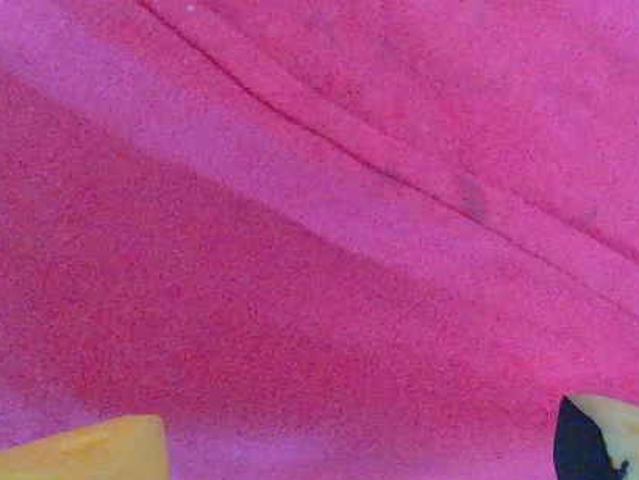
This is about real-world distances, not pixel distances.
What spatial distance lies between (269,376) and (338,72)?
6.8 cm

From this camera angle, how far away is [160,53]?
0.120 metres

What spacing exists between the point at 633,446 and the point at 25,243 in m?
0.107

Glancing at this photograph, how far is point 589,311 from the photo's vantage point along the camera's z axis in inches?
6.45

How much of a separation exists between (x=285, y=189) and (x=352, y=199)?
1.6 cm

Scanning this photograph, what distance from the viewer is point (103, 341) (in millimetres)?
127

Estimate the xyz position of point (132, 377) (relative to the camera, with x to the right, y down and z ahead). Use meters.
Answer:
(-0.038, 0.028, 0.130)

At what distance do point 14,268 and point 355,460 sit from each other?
0.087m

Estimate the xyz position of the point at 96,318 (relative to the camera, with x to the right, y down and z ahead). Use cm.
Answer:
(-4.4, 1.5, 12.6)

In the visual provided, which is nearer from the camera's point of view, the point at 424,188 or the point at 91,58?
the point at 91,58

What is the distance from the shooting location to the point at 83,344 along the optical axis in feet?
0.414

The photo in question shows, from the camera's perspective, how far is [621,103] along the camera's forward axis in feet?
0.506

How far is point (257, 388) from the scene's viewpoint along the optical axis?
139mm

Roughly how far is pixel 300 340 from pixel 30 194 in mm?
63

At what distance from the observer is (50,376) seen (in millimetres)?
126

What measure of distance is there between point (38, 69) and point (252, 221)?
0.050 metres

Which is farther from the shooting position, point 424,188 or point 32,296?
point 424,188

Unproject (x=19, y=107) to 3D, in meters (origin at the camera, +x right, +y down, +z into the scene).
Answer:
(-0.055, -0.025, 0.115)

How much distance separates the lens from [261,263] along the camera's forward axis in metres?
0.134

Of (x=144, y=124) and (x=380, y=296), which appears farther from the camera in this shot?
(x=380, y=296)

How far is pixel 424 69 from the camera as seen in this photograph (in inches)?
5.37
